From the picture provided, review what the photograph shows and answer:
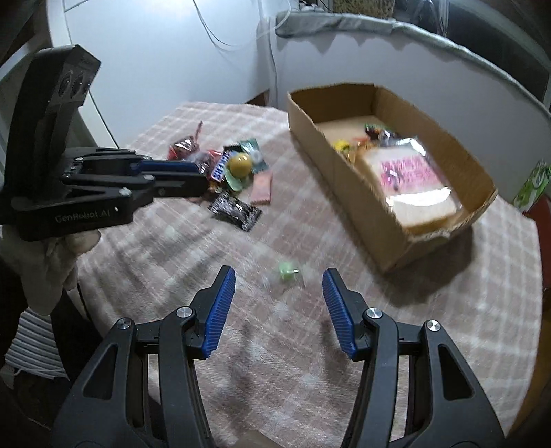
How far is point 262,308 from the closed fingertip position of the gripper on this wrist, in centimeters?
4.9

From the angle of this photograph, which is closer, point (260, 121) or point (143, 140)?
point (260, 121)

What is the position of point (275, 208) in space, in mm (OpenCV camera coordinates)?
(-1, -10, 221)

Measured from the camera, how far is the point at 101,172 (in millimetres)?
126

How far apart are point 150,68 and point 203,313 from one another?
1.750ft

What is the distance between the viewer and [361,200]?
0.162 metres

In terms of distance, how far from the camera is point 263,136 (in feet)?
0.998

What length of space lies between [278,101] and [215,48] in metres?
0.381

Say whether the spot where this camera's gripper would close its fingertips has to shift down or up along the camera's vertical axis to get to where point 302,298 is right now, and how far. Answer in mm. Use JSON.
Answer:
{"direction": "down", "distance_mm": 29}

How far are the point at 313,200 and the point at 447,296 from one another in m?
0.174

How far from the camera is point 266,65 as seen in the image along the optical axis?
0.668 m

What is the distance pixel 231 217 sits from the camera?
0.213 meters

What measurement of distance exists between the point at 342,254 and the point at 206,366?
0.152 meters

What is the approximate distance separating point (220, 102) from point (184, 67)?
0.626 feet

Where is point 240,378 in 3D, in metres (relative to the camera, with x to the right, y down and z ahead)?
(-0.027, 0.121, 0.125)

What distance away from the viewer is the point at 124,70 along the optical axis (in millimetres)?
281

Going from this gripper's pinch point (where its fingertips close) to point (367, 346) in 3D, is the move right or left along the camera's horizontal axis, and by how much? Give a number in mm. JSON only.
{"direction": "right", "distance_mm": 32}

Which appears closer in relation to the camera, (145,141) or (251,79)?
(145,141)

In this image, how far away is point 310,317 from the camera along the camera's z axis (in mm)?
152

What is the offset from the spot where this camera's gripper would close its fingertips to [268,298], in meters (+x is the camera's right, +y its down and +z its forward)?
(-0.008, 0.029, 0.035)

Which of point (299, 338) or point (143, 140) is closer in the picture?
point (299, 338)

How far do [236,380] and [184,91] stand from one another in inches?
23.93

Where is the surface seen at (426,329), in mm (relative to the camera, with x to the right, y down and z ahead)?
(60, 44, 60)

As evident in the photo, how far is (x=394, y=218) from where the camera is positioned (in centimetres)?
12.4

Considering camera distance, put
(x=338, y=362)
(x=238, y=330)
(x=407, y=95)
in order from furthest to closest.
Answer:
(x=407, y=95) > (x=238, y=330) > (x=338, y=362)

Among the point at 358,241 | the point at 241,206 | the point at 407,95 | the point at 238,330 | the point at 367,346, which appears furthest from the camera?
the point at 407,95

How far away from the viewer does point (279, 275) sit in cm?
17.6
